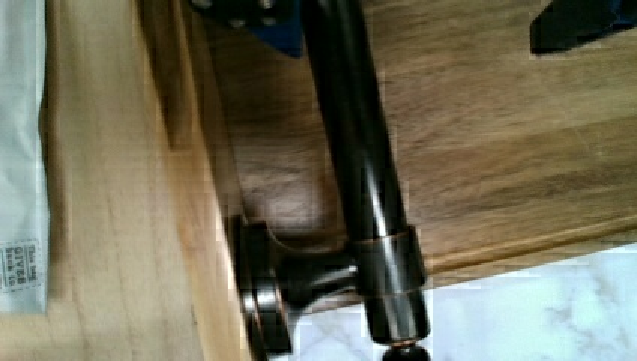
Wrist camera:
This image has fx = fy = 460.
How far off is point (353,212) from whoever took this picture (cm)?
16.6 cm.

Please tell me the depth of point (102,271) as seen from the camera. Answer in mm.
220 mm.

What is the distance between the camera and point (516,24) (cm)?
23.5 cm.

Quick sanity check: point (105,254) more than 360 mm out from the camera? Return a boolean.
False

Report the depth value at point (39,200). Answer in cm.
21.5 cm.

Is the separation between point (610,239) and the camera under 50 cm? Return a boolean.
True

